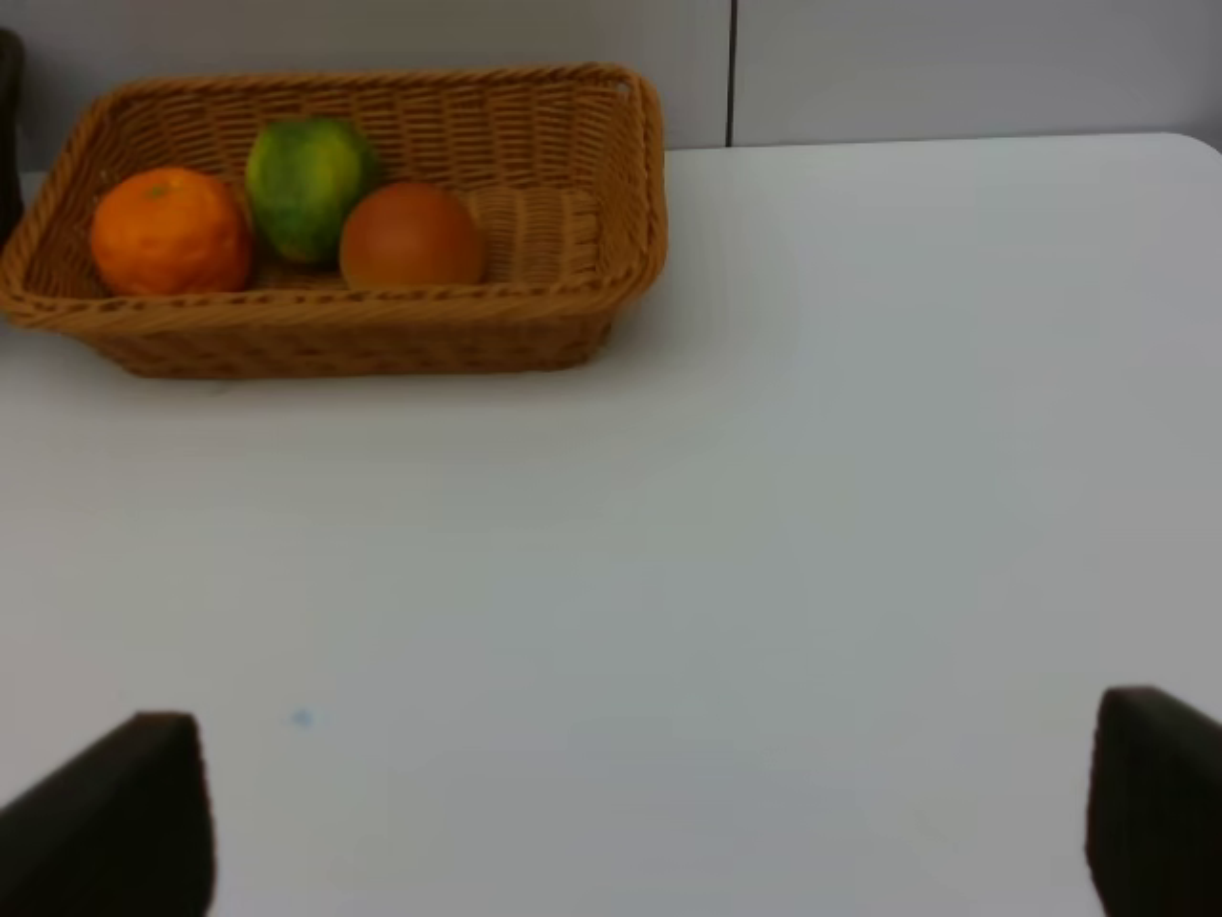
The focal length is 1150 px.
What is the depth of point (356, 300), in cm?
48.3
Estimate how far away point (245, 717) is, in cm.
42.4
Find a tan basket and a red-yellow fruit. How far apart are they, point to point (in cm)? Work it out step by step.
Tan basket: at (548, 151), depth ≈ 62.4 cm
Red-yellow fruit: at (409, 237), depth ≈ 51.0 cm
Difference across the image ≈ 8.9 cm
Depth difference = 62.4 - 51.0 = 11.4 cm
Total distance = √(difference across the image² + depth difference²) = √(8.9² + 11.4²) = 14.5 cm
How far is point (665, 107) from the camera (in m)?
0.648
